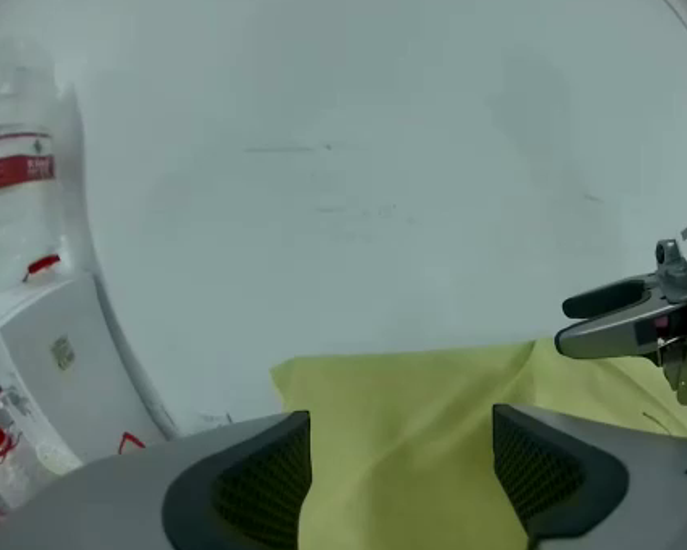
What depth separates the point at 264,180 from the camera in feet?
1.478

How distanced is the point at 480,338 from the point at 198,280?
0.679 metres

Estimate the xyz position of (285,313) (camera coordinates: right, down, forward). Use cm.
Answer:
(-12.6, 8.0, 52.7)

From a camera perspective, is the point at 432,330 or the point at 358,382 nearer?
the point at 358,382

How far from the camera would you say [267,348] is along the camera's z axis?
1.819 ft

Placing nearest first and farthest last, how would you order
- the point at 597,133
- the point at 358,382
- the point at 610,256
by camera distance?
the point at 358,382 → the point at 597,133 → the point at 610,256

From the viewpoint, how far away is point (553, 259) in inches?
18.59

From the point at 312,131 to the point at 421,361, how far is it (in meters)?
0.430

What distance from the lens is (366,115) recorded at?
411mm

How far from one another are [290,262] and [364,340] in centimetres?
23.7

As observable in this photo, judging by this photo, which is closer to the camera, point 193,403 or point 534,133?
point 534,133

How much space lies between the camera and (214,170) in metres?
0.445

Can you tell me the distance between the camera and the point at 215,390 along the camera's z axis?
59.7 cm

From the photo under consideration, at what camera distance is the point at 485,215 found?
0.454 metres

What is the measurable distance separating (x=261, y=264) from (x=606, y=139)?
35.65 inches

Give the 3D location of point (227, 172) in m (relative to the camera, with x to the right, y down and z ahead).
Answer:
(-0.224, -0.193, 0.447)

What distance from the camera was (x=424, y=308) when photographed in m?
0.520

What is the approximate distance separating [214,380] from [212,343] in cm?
11.7

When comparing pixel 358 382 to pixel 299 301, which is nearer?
pixel 358 382

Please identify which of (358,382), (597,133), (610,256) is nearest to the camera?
(358,382)

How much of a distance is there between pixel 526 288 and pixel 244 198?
2.177 feet

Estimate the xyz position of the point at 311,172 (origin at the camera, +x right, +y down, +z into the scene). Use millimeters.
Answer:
(-63, -189, 445)

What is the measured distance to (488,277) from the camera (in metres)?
0.493
